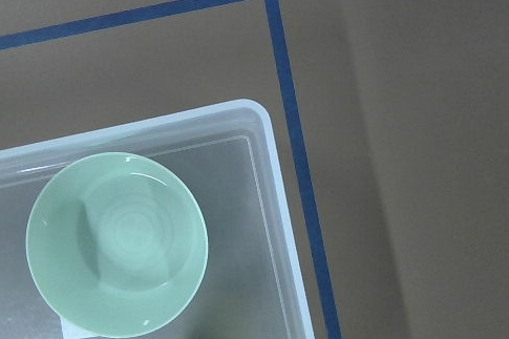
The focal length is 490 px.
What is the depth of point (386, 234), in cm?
35.0
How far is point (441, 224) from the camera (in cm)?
34.8
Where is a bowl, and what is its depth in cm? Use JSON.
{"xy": [119, 239], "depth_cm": 35.7}
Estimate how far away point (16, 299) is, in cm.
36.4
